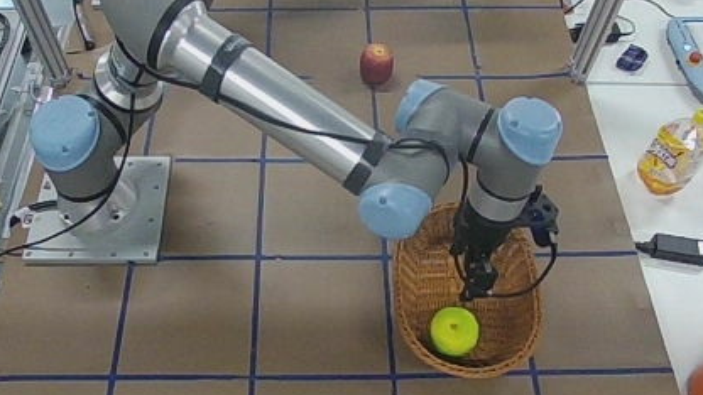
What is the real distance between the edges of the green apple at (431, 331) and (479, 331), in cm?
7.8
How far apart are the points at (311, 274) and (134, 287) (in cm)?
32.9
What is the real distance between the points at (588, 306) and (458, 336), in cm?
28.9
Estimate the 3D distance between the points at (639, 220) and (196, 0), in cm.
102.8
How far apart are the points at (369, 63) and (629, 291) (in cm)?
71.7
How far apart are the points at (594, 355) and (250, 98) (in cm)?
74.5
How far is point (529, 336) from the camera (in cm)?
102.0
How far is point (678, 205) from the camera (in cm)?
133.8
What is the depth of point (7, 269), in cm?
117.6
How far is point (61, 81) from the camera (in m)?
1.39
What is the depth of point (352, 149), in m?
0.70
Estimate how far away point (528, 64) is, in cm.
143.9
